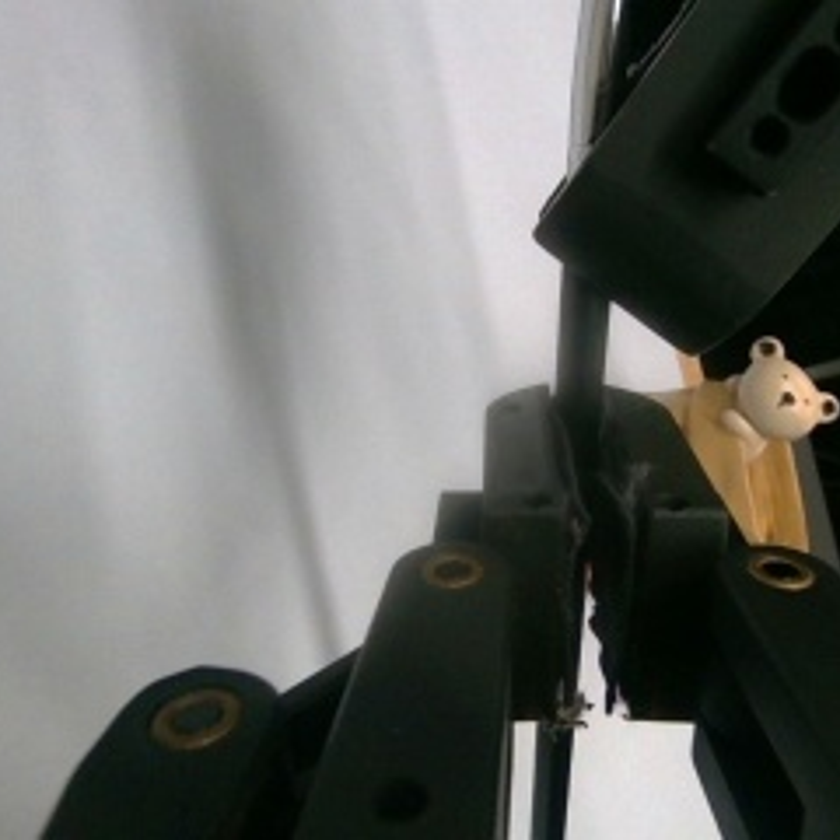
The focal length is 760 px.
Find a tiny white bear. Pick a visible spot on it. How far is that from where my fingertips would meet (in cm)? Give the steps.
Where the fingertips would meet: at (555, 478), depth ≈ 11.2 cm
Tiny white bear: at (778, 411), depth ≈ 24.4 cm
Forward = object depth - fingertip depth = 24.4 - 11.2 = 13.2 cm
Right of the fingertips ≈ 8.3 cm
Down from the fingertips ≈ -1.2 cm
Total distance = sqrt(forward^2 + right^2 + down^2) = sqrt(13.2^2 + 8.3^2 + (-1.2)^2) = 15.6 cm
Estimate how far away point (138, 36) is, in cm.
18.8
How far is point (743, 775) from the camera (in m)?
0.07
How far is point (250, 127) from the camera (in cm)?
21.2
